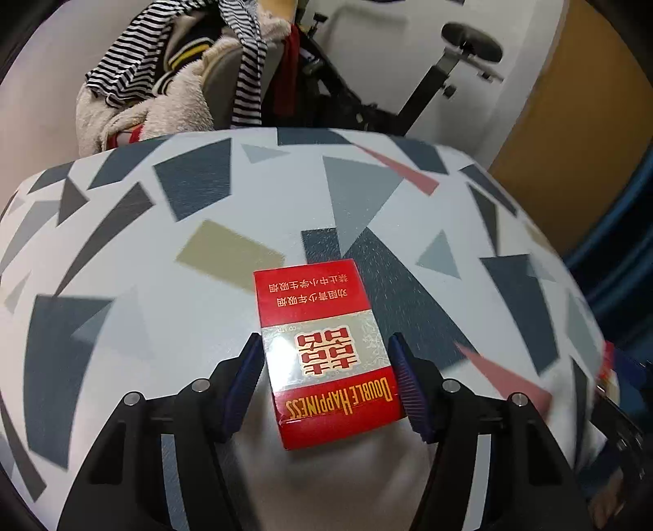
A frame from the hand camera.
The distance from the camera to the cigarette pack seen at (327, 351) is 0.10 metres.
The clothes-draped chair seen at (184, 94) sits 0.32 metres from the camera.
The distance between the lens and the spot at pixel (335, 118) is 0.75 metres.
As far as I can tell, the spot at pixel (136, 183) is 0.21 metres from the camera.
